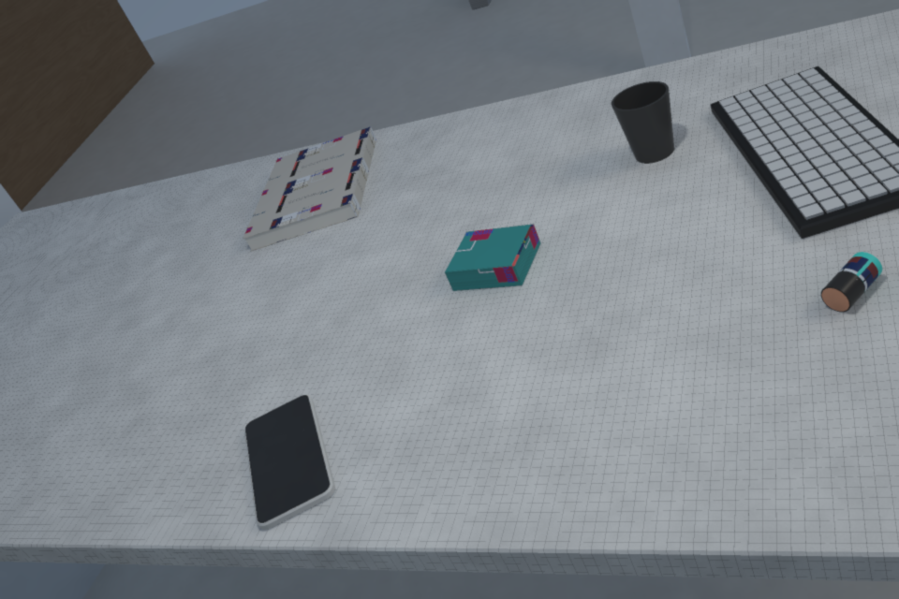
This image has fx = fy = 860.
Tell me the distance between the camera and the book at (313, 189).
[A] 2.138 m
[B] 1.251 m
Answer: [B] 1.251 m
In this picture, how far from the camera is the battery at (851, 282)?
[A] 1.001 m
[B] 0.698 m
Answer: [B] 0.698 m
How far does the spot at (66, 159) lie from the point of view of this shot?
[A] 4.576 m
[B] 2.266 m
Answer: [A] 4.576 m
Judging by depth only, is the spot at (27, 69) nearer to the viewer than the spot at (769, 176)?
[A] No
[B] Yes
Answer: [A] No
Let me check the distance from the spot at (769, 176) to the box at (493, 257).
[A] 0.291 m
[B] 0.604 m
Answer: [A] 0.291 m
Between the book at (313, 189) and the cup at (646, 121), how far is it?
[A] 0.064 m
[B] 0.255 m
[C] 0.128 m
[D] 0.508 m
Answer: [D] 0.508 m
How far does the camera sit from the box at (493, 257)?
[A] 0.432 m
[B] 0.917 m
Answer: [B] 0.917 m
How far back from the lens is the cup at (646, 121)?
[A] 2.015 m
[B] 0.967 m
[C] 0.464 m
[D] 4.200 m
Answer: [B] 0.967 m
